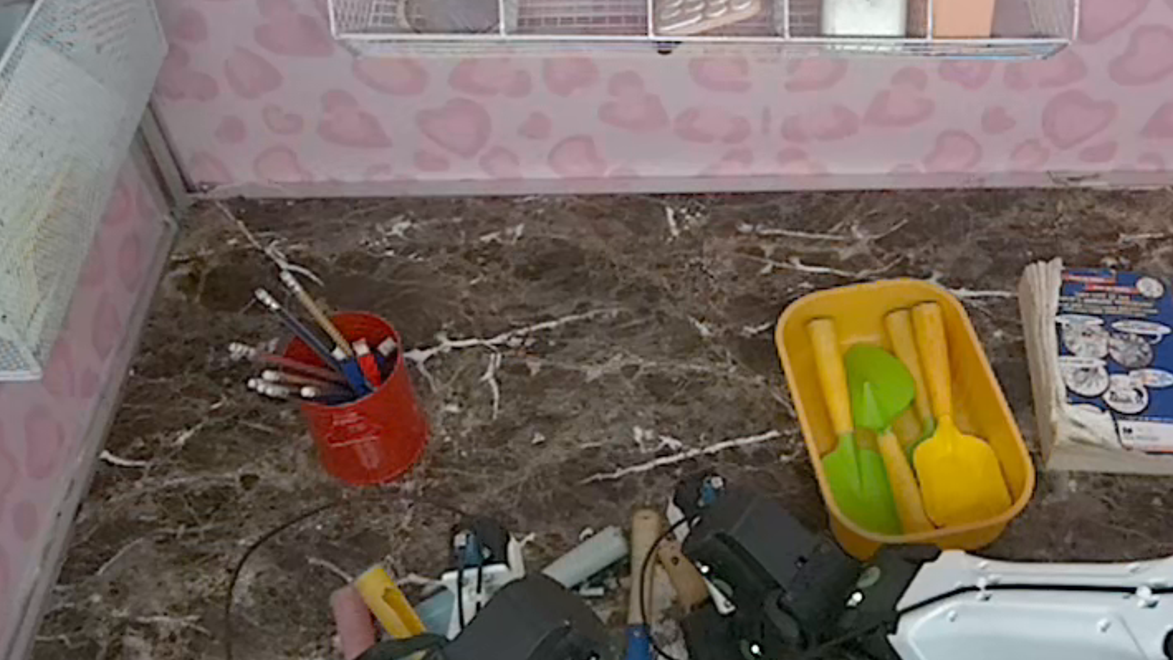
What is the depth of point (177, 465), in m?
1.036
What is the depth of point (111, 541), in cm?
99.4
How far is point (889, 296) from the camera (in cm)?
106.6
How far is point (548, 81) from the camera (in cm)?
117.8
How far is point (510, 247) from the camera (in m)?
1.191
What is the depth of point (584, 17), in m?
1.130
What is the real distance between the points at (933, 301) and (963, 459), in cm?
13.7
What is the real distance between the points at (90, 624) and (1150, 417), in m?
0.857
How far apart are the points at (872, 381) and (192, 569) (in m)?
0.570
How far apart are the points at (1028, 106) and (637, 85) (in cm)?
38.2
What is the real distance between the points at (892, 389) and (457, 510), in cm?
37.6
